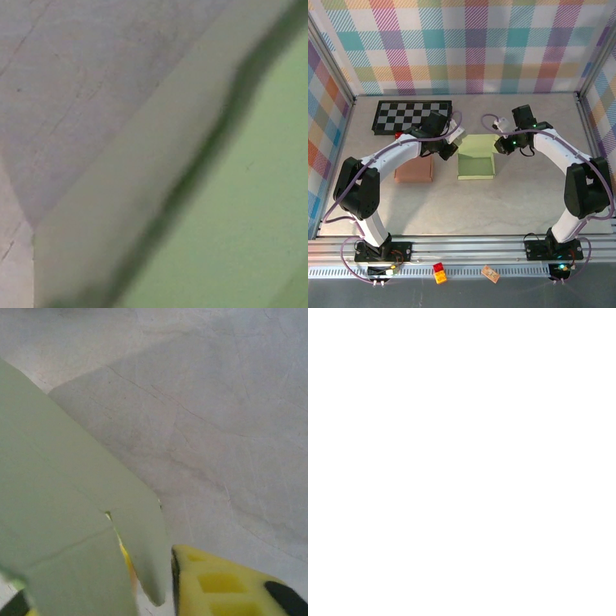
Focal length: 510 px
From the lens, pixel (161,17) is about 218 millimeters away.
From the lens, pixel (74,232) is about 192 millimeters away.
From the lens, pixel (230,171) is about 203 millimeters away.
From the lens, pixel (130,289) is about 188 millimeters away.
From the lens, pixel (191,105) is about 207 millimeters away.
